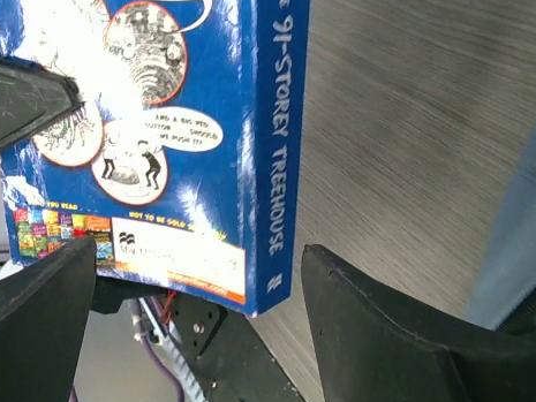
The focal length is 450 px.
Prompt: Please estimate how far the blue book seen at (x=174, y=17) lies ahead of the gripper tips along its pointing axis. Give it in mm.
Response: about 64 millimetres

Prompt: How far to the left or right of where the gripper is pointing is the blue book seen at (x=174, y=17) in mm?
Response: left by 8 millimetres

